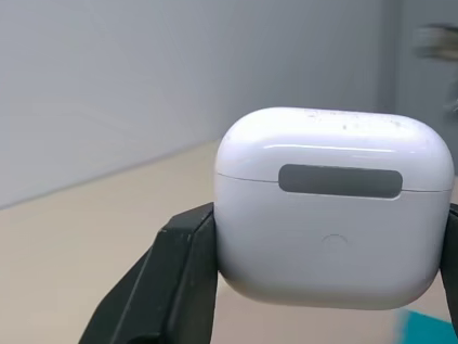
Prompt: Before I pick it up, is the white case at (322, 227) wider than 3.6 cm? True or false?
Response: true

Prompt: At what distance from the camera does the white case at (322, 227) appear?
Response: about 8.6 cm

